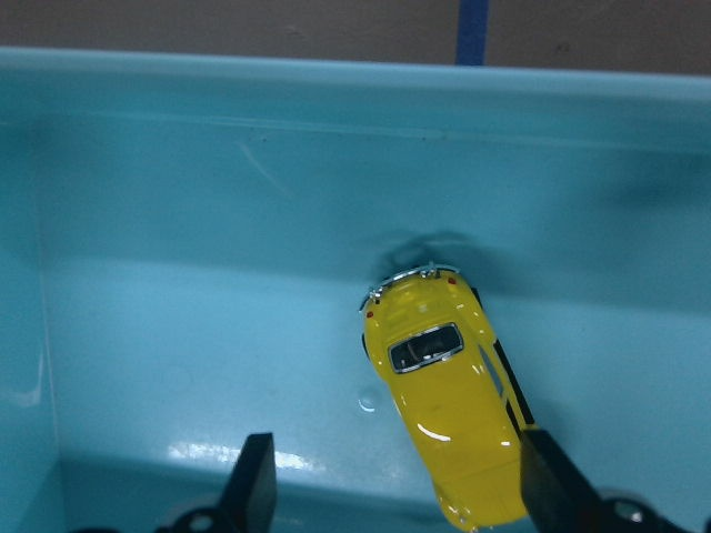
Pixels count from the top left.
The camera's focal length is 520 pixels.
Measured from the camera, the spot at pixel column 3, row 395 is 21 centimeters away.
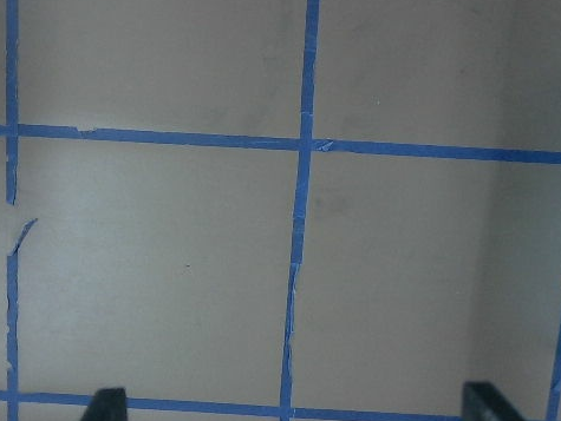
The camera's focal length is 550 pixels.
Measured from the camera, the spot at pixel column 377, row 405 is 50 centimeters away.
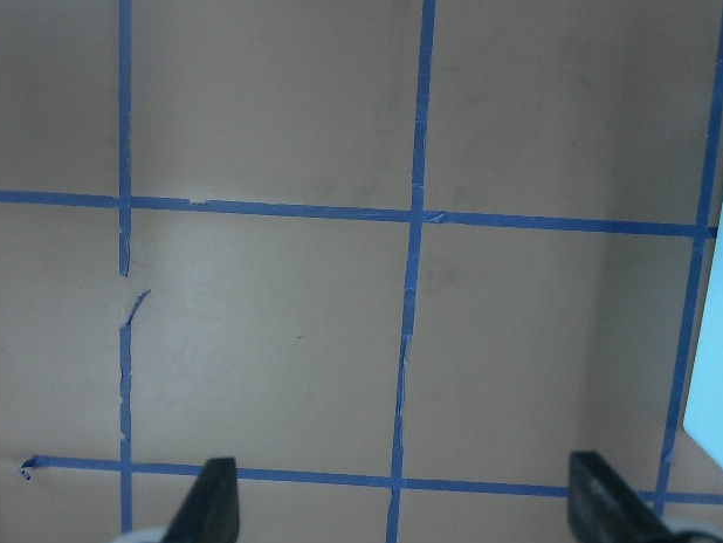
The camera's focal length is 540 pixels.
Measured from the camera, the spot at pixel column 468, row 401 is 48 centimeters away.
